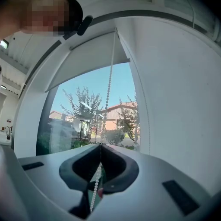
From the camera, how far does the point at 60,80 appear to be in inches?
15.50

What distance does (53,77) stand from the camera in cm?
47.6

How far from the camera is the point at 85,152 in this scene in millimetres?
71

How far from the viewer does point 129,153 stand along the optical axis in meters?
0.075

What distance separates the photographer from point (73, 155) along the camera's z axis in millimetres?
59

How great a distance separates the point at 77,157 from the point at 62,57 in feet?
3.464

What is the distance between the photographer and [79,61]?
0.416 meters

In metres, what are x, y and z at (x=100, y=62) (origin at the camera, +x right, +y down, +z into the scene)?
(-0.054, -0.284, 0.334)

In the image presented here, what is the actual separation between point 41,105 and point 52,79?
0.292m

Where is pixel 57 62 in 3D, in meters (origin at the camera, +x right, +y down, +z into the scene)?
(-0.603, -0.570, 0.510)

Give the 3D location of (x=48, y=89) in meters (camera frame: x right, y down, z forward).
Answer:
(-0.556, -0.196, 0.419)

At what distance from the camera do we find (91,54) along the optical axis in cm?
40.4

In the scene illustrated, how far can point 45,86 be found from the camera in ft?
1.370

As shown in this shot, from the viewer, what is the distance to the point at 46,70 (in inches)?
16.20
